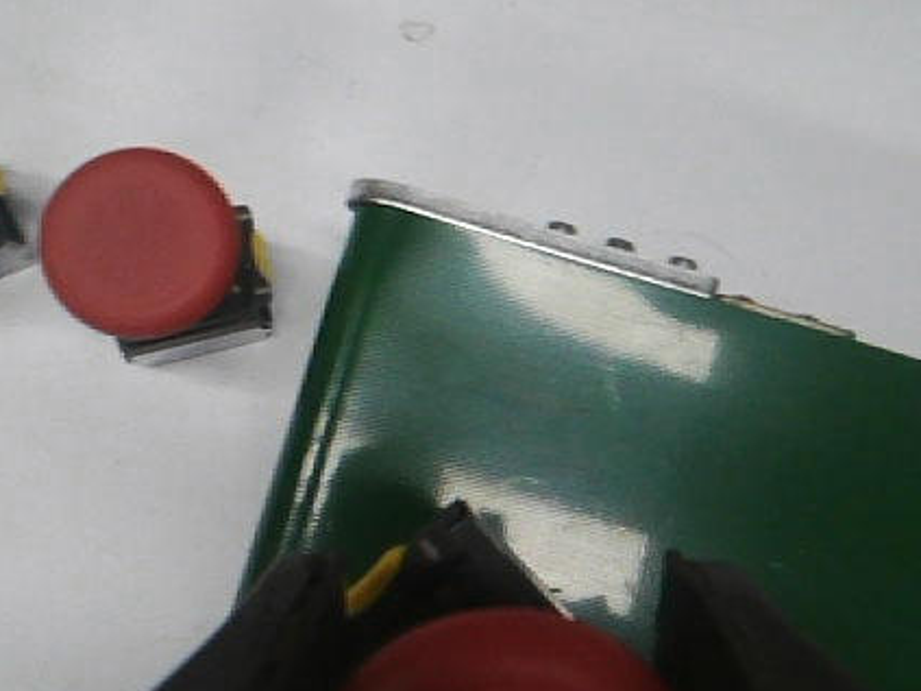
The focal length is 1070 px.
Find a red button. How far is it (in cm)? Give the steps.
Pixel: (138, 236)
Endpoints: (71, 174), (208, 312)
Span in the image = √((208 − 71)² + (312 − 174)²) = 194 px
Physical span ≈ 3.9 cm
Distance from the camera = focal length × physical span / span in the image = 1070 × 3.9 / 194 = 21.5 cm
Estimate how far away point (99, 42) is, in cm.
29.2
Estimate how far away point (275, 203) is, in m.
0.29
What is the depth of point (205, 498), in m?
0.28
